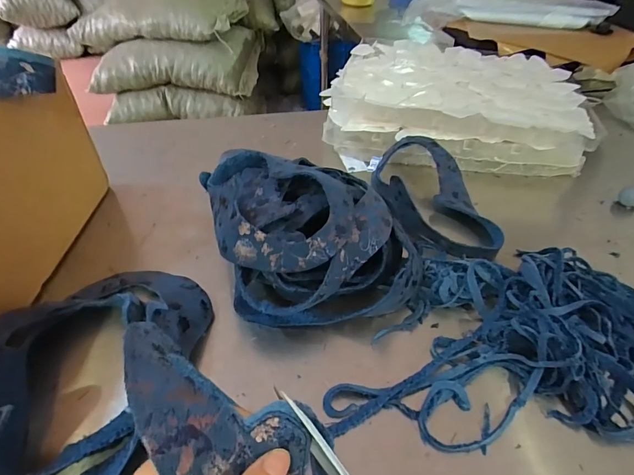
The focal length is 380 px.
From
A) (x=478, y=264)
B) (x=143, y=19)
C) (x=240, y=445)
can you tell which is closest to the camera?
(x=240, y=445)

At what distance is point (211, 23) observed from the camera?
81.92 inches

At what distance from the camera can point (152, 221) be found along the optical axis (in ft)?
1.91

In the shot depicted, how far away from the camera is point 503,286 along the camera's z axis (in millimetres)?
441

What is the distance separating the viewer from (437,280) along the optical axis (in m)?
0.45

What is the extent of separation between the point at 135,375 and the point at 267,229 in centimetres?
25.3

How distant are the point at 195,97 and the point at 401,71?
1905 millimetres

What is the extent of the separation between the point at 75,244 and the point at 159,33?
6.921 feet

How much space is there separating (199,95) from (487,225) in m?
2.28

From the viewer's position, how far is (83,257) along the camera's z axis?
513 millimetres

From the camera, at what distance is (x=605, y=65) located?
40.10 inches

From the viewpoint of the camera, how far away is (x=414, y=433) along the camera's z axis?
342mm

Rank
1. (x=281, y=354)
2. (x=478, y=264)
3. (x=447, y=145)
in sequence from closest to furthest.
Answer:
(x=281, y=354) → (x=478, y=264) → (x=447, y=145)

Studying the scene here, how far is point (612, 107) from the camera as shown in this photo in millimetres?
903

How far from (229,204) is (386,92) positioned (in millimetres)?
424

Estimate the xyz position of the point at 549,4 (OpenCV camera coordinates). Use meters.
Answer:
(0.636, -0.636, 1.017)

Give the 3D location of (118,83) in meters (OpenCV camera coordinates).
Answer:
(-1.179, -0.922, 2.318)

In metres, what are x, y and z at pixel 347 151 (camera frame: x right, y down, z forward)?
(0.059, -0.161, 0.713)

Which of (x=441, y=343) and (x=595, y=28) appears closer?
(x=441, y=343)

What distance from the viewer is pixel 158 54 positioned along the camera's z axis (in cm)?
226.9

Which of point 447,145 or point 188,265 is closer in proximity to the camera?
point 188,265

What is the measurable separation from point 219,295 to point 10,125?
0.29 m

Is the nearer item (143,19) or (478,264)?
(478,264)
